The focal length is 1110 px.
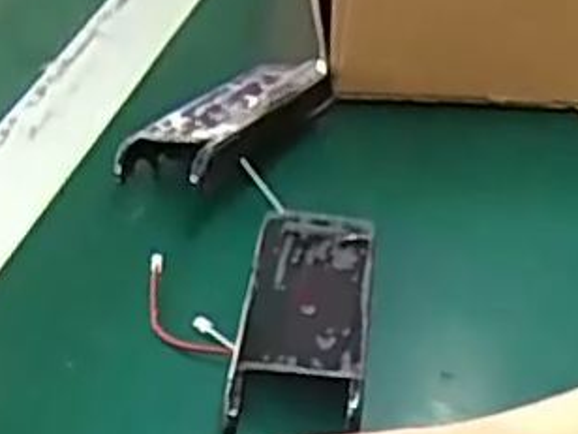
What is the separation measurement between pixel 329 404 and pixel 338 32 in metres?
0.192

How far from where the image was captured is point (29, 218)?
15.95 inches

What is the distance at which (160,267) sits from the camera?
1.285ft

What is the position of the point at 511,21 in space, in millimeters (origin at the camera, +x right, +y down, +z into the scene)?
(93, -80, 472)

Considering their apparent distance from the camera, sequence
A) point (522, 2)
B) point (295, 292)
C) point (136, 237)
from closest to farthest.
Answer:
point (295, 292), point (136, 237), point (522, 2)

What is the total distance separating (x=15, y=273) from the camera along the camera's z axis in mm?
383

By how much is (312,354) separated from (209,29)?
0.283m

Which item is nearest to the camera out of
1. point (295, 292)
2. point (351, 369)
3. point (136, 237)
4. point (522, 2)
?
point (351, 369)

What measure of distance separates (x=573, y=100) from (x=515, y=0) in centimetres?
5.8

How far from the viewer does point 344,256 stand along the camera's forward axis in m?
0.386

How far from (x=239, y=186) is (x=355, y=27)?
9.0 cm

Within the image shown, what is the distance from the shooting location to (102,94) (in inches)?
18.95

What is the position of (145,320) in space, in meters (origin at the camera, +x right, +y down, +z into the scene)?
(-0.048, 0.035, 0.373)

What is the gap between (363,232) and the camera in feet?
1.309

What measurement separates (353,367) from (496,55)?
7.85 inches

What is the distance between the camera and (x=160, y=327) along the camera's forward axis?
0.370 meters

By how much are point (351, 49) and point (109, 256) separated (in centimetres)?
14.4

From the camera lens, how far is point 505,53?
0.482 metres

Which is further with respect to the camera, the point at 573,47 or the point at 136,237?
the point at 573,47

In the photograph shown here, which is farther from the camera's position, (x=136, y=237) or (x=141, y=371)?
(x=136, y=237)

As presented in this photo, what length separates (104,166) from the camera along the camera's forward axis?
0.436 metres

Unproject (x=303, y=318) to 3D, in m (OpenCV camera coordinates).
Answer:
(0.004, 0.032, 0.354)

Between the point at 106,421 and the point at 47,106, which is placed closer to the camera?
the point at 106,421
